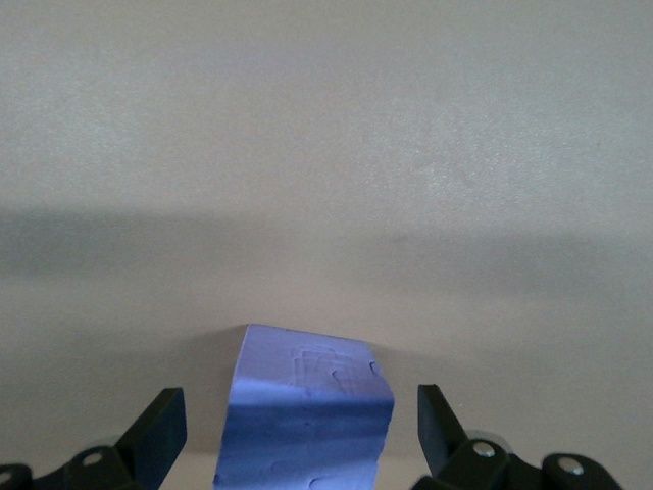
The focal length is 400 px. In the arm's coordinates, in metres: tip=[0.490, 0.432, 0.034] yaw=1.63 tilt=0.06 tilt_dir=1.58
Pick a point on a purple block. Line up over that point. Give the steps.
Purple block: at (304, 409)
Going straight down, the gripper lands at: (302, 390)
Offset right in the picture ≈ 0.000 m
Offset up in the picture ≈ 0.002 m
Picture right, in the arm's axes = (cos(yaw), sin(yaw)) = (cos(1.63), sin(1.63)) = (-0.059, 0.998)
Picture up, in the arm's axes = (-sin(yaw), cos(yaw)) = (-0.998, -0.059)
Move = offset right · picture right + offset up · picture up = 0.000 · (-0.059, 0.998) + 0.002 · (-0.998, -0.059) = (-0.002, 0.000) m
New position = tip + move = (0.490, 0.432) + (-0.002, 0.000) = (0.488, 0.432) m
Length of the move = √((-0.002)² + 0.000²) = 0.002 m
Lined up before the move (within 0.02 m)? 0.002 < 0.02, so yes
